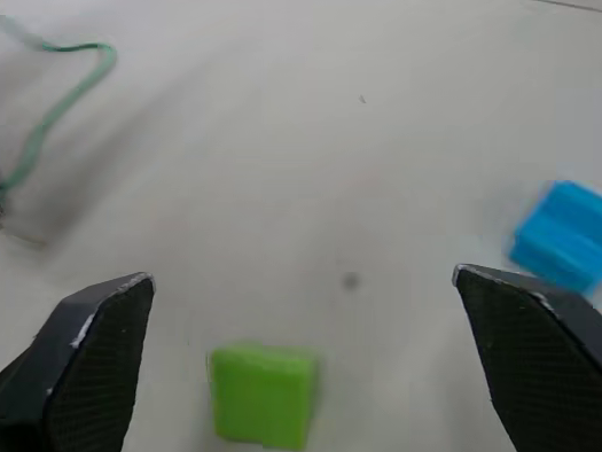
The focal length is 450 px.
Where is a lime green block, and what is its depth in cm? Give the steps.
Location: (264, 386)
Edge pixels: (213, 387), (313, 401)
Size in the image = √((313 − 213)² + (401 − 387)²) = 101 px
Physical size ≈ 2.9 cm
Distance = focal length × physical size / size in the image = 450 × 2.9 / 101 = 12.9 cm
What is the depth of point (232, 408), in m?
0.130
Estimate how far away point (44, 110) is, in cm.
25.8
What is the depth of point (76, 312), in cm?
7.0
